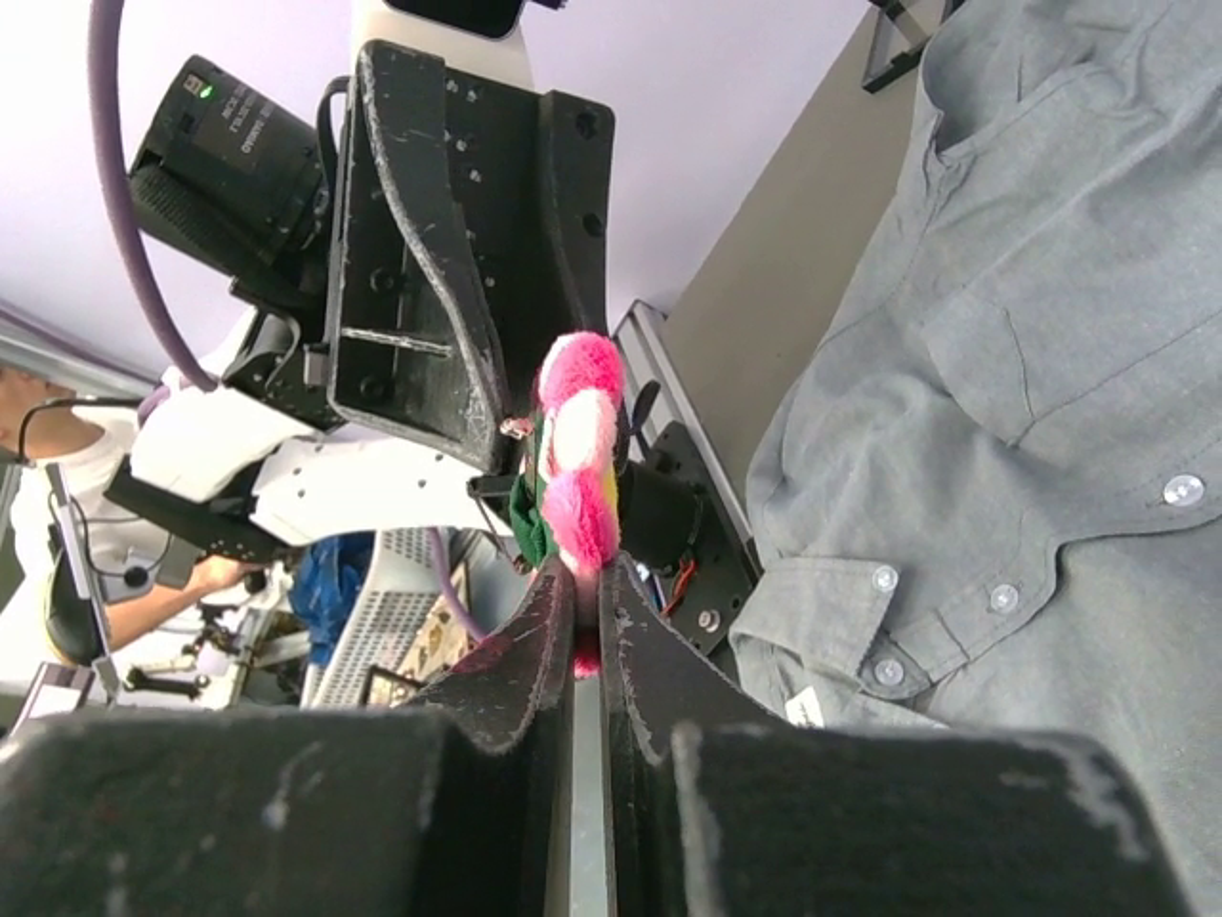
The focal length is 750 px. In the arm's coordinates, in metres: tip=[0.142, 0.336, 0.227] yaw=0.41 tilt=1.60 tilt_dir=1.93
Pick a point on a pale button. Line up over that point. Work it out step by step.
Pale button: pixel (1186, 488)
Going straight down, the gripper lands at: (592, 566)
Error right in the image ≈ 0.056 m
Error up in the image ≈ 0.080 m
Image right, in the arm's axes = (cos(yaw), sin(yaw)) = (cos(0.41), sin(0.41)) = (0.917, 0.399)
Image up, in the arm's axes = (-sin(yaw), cos(yaw)) = (-0.399, 0.917)
Move = error right × image right + error up × image up = 0.056 × (0.917, 0.399) + 0.080 × (-0.399, 0.917) = (0.019, 0.096) m
Target = tip + move = (0.142, 0.336) + (0.019, 0.096) = (0.161, 0.432) m
Length of the move = √(0.019² + 0.096²) = 0.098 m
Lined up already (within 0.02 m)? 0.098 ≥ 0.02, so no
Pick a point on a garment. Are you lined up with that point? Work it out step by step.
Garment: pixel (986, 476)
Going straight down, the gripper lands at: (592, 566)
Error right in the image ≈ -0.003 m
Error up in the image ≈ 0.130 m
Image right, in the arm's axes = (cos(yaw), sin(yaw)) = (cos(0.41), sin(0.41)) = (0.917, 0.399)
Image up, in the arm's axes = (-sin(yaw), cos(yaw)) = (-0.399, 0.917)
Move = error right × image right + error up × image up = -0.003 × (0.917, 0.399) + 0.130 × (-0.399, 0.917) = (-0.055, 0.118) m
Target = tip + move = (0.142, 0.336) + (-0.055, 0.118) = (0.087, 0.454) m
Length of the move = √((-0.055)² + 0.118²) = 0.130 m
Lined up (within 0.02 m)? 0.130 ≥ 0.02, so no
